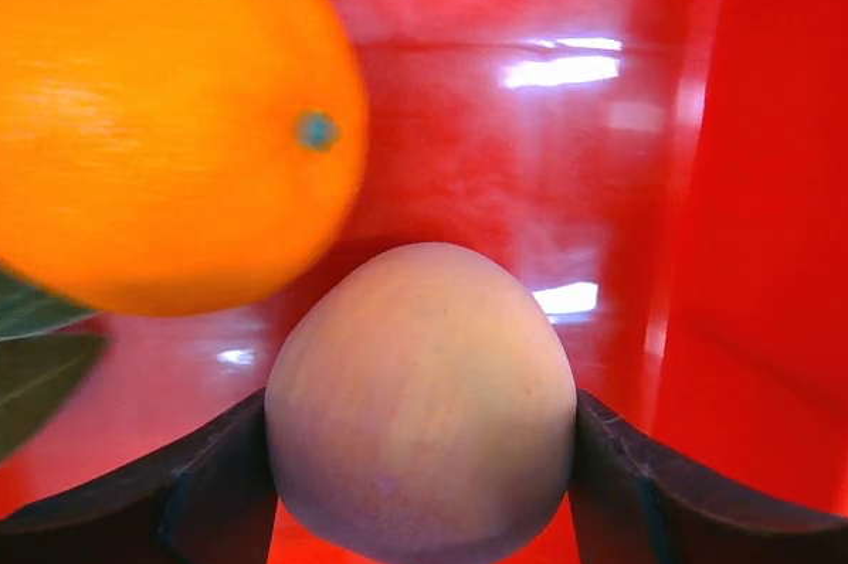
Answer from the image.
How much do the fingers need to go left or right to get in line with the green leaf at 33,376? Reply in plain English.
Relative to the jaws, the side-to-side position of the green leaf at 33,376 is 10 centimetres left.
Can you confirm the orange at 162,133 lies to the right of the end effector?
Nope
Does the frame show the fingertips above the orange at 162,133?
Nope.
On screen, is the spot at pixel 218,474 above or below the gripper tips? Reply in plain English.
The spot at pixel 218,474 appears below the gripper tips in the picture.
